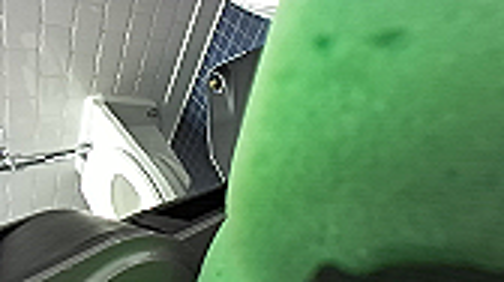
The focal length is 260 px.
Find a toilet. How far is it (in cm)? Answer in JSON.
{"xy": [133, 175], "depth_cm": 82.2}
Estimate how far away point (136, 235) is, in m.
0.17
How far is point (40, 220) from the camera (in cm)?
23.7
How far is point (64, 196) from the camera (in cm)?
114.7
